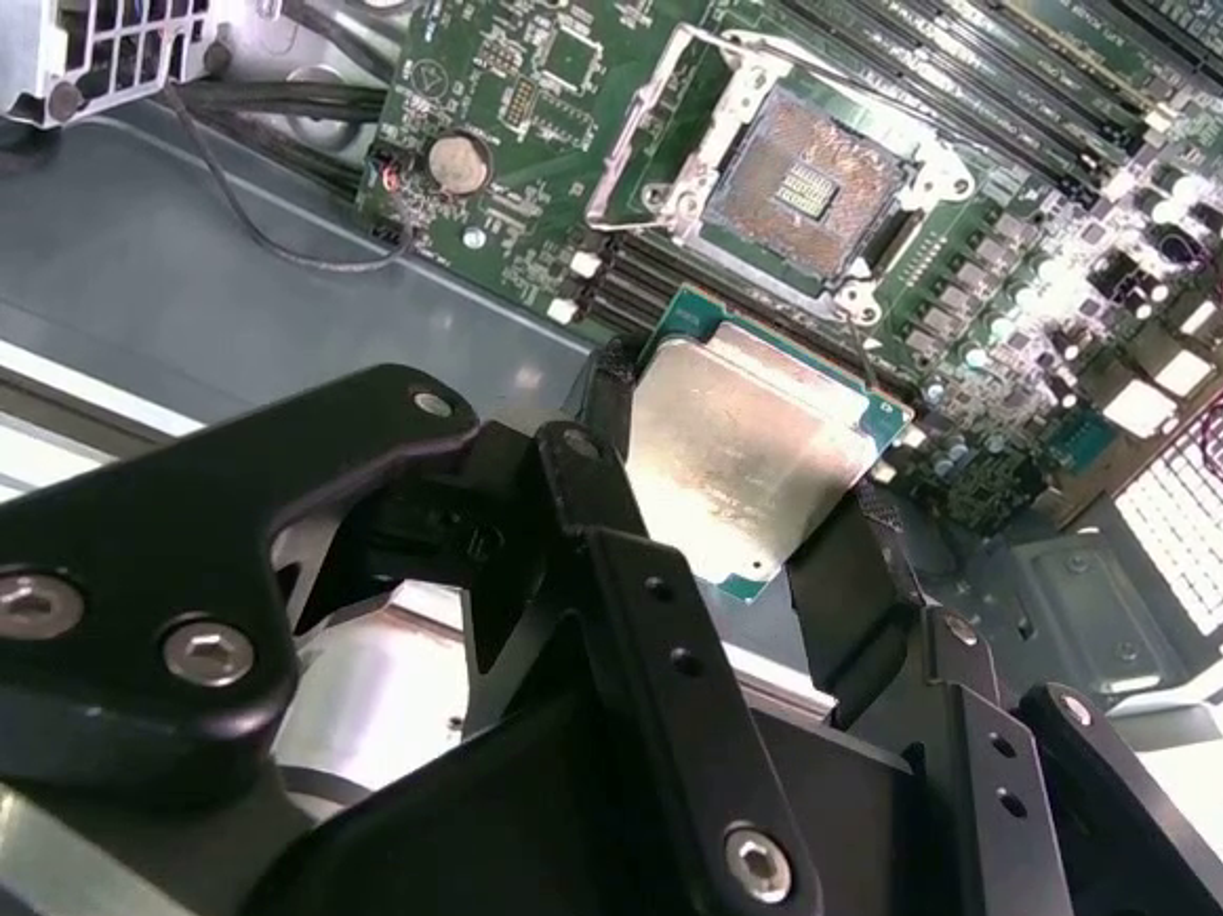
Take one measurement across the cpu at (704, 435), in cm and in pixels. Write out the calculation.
True span ≈ 4.2 cm
Opposite edges: (632, 394), (831, 508)
Span in the image = √((831 - 632)² + (508 - 394)²) = 229 px
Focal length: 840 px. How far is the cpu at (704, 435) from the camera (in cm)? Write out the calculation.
Distance from the camera = focal length · true span / span in the image = 840 · 4.2 / 229 = 15.4 cm
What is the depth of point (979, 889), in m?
0.07
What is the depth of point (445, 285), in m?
0.32
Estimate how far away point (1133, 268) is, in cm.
30.9
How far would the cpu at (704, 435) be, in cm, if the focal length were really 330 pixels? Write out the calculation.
Distance from the camera = focal length · true span / span in the image = 330 · 4.2 / 229 = 6.1 cm
